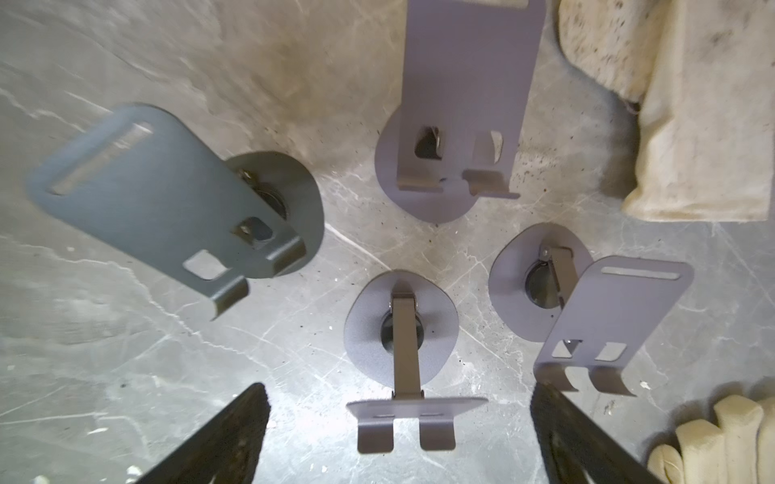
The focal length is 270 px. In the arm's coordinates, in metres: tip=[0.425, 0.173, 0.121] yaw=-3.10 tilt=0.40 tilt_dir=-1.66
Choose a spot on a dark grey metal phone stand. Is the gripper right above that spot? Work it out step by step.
Dark grey metal phone stand: pixel (593, 315)
Where the gripper would land: (389, 307)
Gap right in the image: about 0.112 m
Gap up in the image: about 0.010 m (measured in the arm's xy plane; from this camera angle, the point appears below the landing spot)
Image right, in the arm's axes = (cos(yaw), sin(yaw)) = (cos(-3.10), sin(-3.10)) = (-0.999, -0.042)
Image up, in the arm's axes = (-sin(yaw), cos(yaw)) = (0.042, -0.999)
Move = gap right * image right + gap up * image up = 0.112 * (-0.999, -0.042) + 0.010 * (0.042, -0.999) = (-0.111, -0.015) m
Goal = tip + move = (0.425, 0.173) + (-0.111, -0.015) = (0.314, 0.158) m
Length of the move = sqrt((-0.111)^2 + (-0.015)^2) = 0.112 m
Lined up (within 0.02 m)? 0.112 >= 0.02, so no
